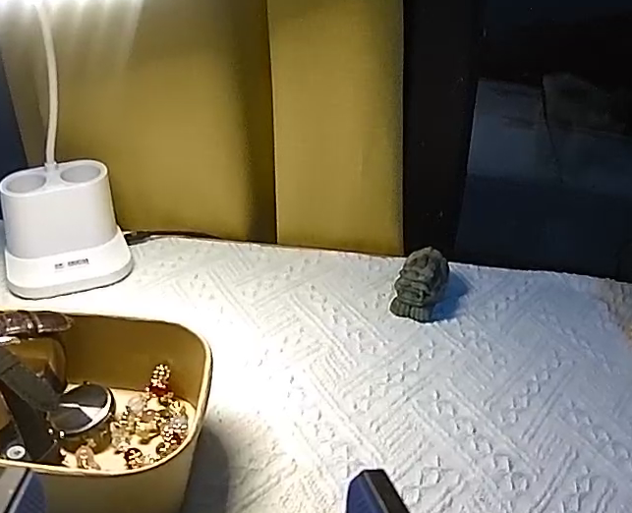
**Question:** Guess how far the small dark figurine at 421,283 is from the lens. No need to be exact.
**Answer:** 0.42 m

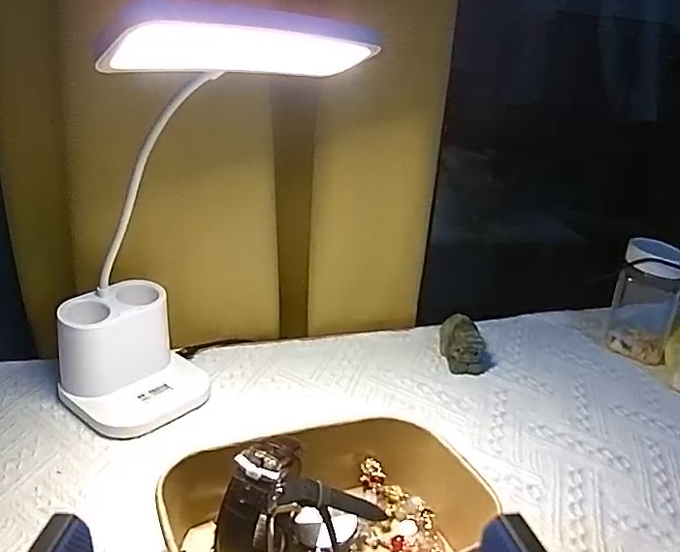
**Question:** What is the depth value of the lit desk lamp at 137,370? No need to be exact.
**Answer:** 0.43 m

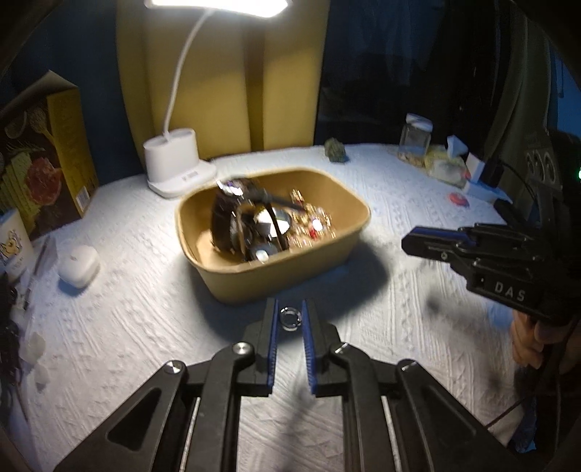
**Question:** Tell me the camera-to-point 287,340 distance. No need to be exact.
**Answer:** 0.16 m

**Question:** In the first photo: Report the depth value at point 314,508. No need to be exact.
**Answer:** 0.28 m

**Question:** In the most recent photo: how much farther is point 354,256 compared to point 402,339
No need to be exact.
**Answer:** 0.07 m

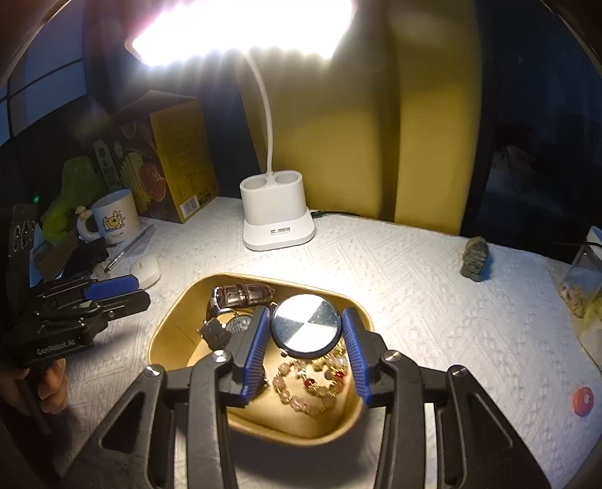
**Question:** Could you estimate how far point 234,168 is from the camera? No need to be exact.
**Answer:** 0.43 m

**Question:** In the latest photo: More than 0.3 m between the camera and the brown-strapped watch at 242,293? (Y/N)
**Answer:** N

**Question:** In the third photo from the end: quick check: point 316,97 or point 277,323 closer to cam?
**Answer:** point 316,97

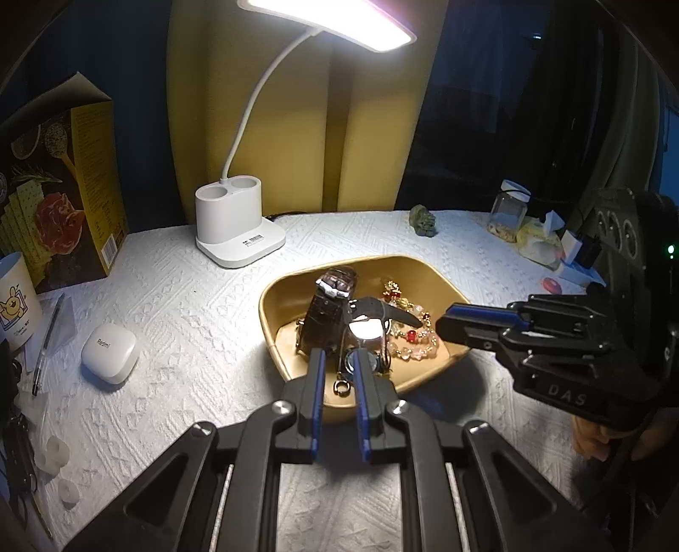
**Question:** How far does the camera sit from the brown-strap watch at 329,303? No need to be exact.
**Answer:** 0.17 m

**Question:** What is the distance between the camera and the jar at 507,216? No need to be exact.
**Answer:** 0.42 m

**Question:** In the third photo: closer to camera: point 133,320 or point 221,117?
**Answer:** point 133,320

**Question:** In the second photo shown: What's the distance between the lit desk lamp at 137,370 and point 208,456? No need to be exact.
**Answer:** 0.15 m

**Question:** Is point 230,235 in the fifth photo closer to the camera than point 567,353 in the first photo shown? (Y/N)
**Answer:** Y

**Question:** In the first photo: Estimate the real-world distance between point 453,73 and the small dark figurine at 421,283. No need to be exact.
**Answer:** 0.21 m

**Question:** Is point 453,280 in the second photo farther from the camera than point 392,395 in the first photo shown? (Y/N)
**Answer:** Y

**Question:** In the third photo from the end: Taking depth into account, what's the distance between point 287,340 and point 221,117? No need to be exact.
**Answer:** 0.37 m

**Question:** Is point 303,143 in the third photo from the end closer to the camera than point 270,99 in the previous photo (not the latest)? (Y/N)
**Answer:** N

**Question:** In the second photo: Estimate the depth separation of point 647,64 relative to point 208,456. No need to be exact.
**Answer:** 0.36 m

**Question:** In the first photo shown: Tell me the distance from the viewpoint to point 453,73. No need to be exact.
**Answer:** 0.51 m

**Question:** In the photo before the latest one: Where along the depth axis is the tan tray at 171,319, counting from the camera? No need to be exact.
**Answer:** 0.17 m

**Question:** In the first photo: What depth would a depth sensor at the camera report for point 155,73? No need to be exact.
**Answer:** 0.46 m

